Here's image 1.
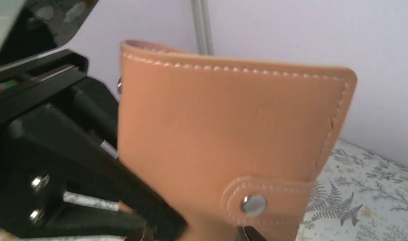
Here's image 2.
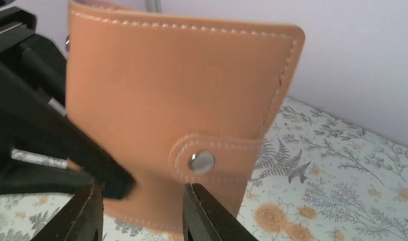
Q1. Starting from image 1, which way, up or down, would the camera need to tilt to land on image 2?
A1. down

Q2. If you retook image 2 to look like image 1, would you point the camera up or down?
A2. up

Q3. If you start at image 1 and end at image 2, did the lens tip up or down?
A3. down

